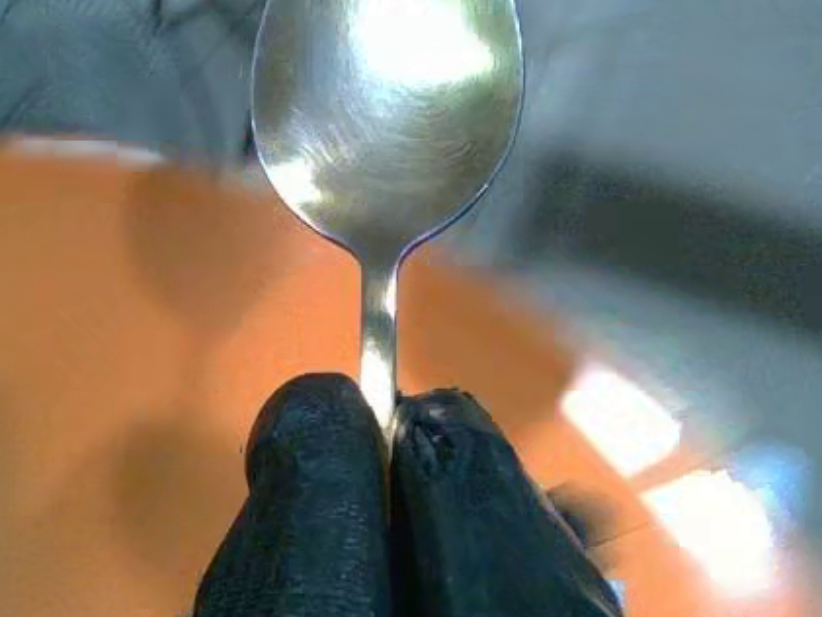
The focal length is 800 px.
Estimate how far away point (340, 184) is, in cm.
12.3
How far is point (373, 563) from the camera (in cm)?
6.4
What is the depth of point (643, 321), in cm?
95.7
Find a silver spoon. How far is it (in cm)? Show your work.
Position in the image: (385, 69)
Opposite edges: (264, 166), (500, 166)
Span in the image = 500 - 264 = 236 px
True span ≈ 3.6 cm
Depth = focal length * true span / span in the image = 800 * 3.6 / 236 = 12.2 cm
